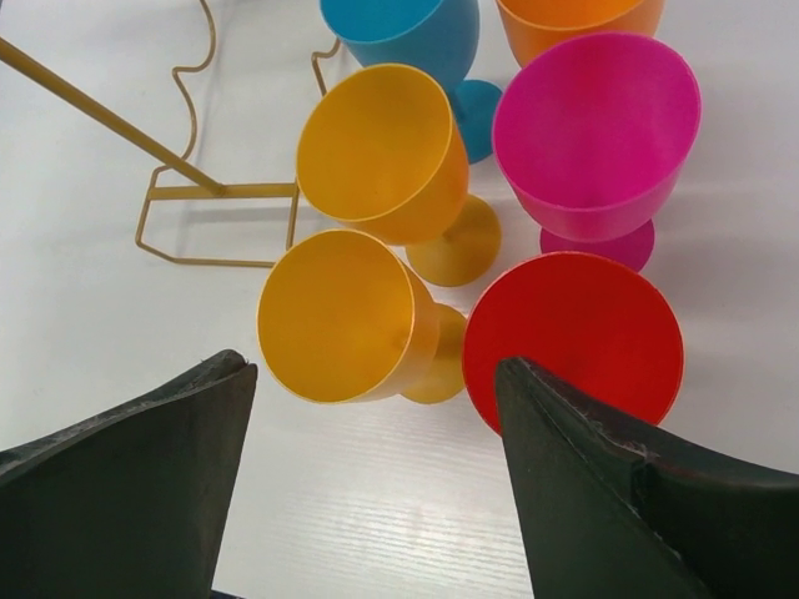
Q: To switch this shot from landscape to portrait, suppose you rotate it a quarter turn to the right, clockwise. Would the blue cup at (420, 44) then sit above or below the pink cup at (601, 105)? Return JSON.
A: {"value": "above"}
Q: If a laser pointer's dot moved from the pink cup at (601, 105) to the blue cup at (420, 44) on a screen displaying this picture, would it travel left or right? Return JSON.
A: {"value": "left"}
